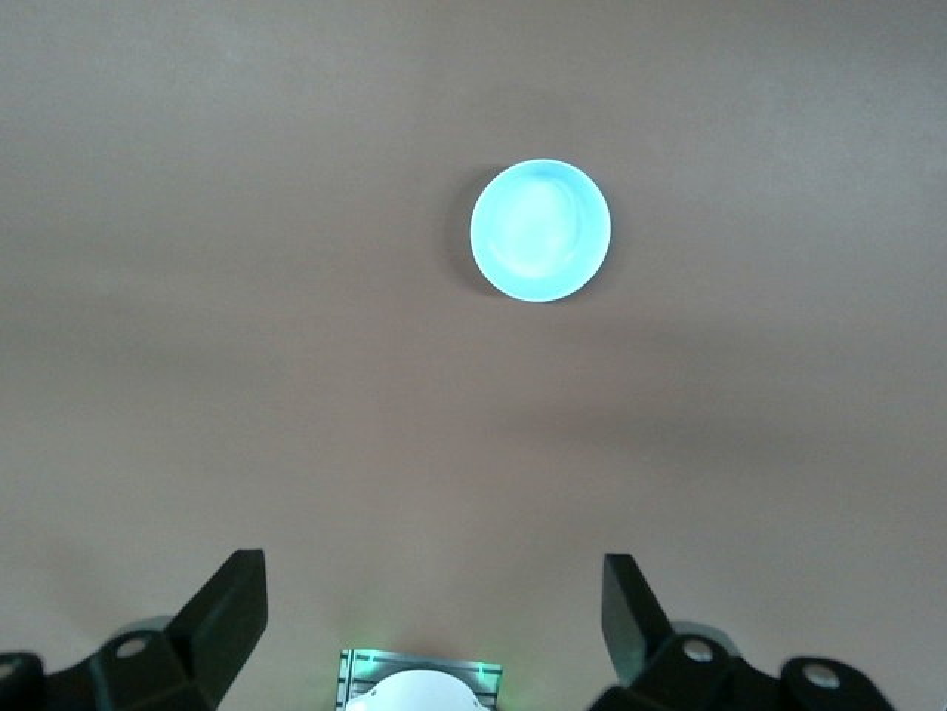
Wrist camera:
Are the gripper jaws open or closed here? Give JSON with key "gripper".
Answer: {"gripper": "open"}
Does the blue bowl located at (x=540, y=230) measure wider than 28cm across?
Answer: no
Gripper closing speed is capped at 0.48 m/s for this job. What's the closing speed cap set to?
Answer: The gripper closing speed is capped at 0.48 m/s.
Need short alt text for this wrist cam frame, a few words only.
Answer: Open gripper facing a lone round object
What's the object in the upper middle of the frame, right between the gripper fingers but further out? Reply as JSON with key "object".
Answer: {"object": "light blue bowl"}
